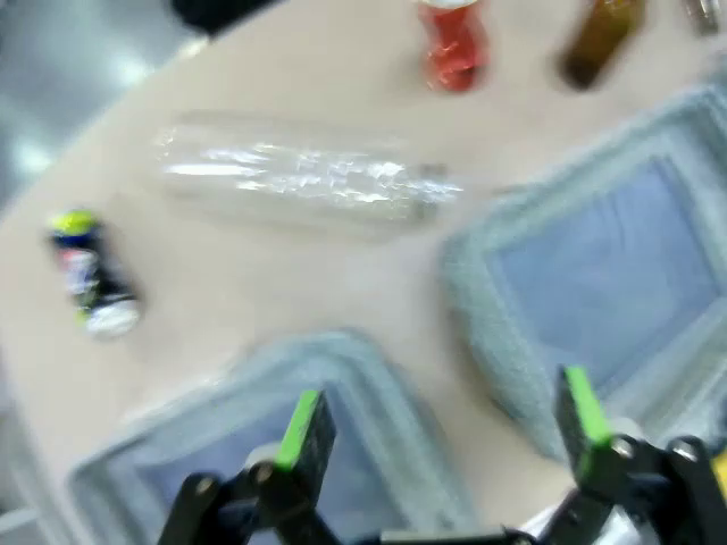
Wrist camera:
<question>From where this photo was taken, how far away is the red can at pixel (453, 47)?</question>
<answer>0.291 m</answer>
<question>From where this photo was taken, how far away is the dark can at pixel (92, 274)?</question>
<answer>0.317 m</answer>
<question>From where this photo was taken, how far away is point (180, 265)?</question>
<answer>0.355 m</answer>
